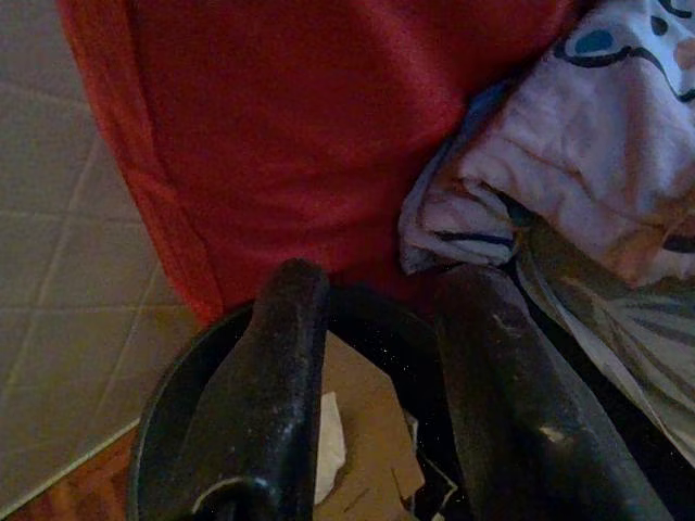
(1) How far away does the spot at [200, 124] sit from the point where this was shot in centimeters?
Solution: 22.4
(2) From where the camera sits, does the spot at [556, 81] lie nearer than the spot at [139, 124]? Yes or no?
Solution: No.
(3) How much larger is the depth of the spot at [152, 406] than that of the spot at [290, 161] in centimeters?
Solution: 8.3
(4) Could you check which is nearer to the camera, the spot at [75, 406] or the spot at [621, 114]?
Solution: spot at [621, 114]
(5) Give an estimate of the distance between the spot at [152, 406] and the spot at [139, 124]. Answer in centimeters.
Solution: 24.1
